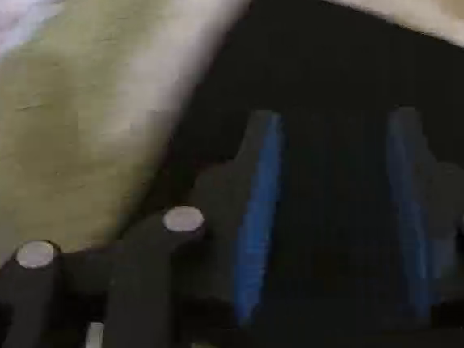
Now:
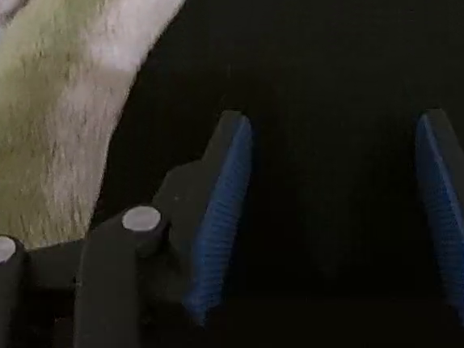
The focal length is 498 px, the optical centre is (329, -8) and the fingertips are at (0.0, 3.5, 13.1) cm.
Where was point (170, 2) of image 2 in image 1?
[216, 7]
